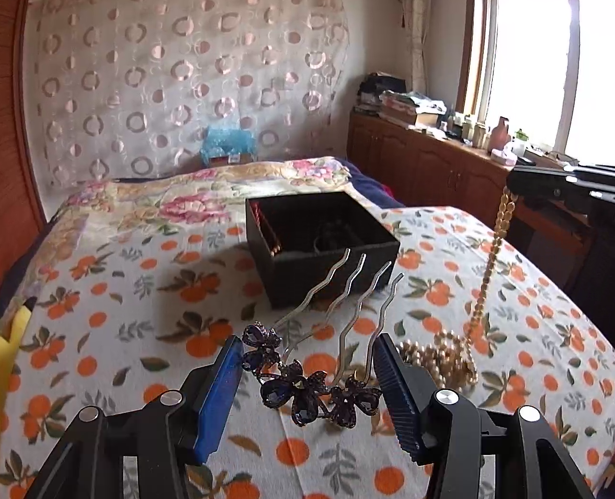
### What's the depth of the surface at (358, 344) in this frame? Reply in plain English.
Roughly 239 mm.

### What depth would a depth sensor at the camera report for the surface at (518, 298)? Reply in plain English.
302 mm, roughly.

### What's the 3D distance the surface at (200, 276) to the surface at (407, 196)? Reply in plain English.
Looks like 1742 mm.

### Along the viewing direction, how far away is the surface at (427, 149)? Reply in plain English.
Looks like 1580 mm.

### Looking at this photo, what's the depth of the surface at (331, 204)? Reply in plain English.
Around 364 mm.

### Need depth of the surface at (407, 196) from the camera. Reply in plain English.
1817 mm.

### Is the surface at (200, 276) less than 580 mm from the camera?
Yes.

